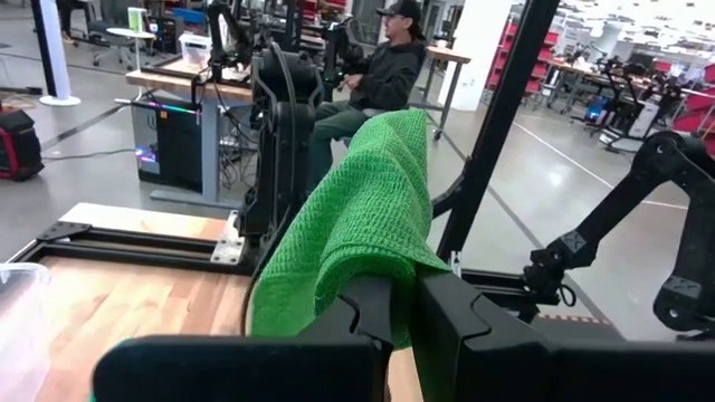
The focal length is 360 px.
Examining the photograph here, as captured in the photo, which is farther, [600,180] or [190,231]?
[600,180]

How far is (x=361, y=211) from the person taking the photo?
102 mm

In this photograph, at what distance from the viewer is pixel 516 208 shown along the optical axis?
121.84 inches

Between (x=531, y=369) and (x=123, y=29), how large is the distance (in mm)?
4249

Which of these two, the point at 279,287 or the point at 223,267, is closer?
the point at 279,287

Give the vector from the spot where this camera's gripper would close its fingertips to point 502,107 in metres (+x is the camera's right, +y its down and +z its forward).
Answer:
(0.214, -0.171, 0.458)

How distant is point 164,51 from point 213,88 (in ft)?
7.978

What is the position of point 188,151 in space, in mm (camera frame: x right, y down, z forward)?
(-1078, -332, 2266)

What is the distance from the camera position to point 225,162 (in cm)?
255.3

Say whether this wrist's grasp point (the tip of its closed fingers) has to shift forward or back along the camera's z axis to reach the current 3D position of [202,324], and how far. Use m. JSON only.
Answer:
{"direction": "forward", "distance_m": 0.468}

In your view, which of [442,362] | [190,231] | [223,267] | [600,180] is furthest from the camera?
[600,180]

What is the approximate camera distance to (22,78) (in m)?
3.206

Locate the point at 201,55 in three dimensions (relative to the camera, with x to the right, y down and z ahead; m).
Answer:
(-0.960, -0.904, 2.182)

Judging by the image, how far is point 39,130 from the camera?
269.0 centimetres

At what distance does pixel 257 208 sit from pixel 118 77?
452.1 centimetres

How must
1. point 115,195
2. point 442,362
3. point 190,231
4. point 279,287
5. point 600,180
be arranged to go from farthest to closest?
point 600,180
point 115,195
point 190,231
point 279,287
point 442,362

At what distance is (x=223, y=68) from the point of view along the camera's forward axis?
2069 millimetres

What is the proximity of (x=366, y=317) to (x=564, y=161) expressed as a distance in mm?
5254

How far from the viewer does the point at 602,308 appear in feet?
6.838

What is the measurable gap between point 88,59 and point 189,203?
11.382 ft

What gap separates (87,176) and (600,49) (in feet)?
19.351

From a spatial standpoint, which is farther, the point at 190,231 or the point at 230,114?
the point at 230,114

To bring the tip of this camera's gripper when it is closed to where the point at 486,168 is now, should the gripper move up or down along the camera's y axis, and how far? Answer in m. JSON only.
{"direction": "up", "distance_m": 0.080}

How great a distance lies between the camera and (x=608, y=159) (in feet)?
15.667

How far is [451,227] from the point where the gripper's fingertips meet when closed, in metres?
0.586

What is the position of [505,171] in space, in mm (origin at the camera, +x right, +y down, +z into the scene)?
(1562, -351, 3872)

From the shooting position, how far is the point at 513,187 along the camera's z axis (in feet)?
11.583
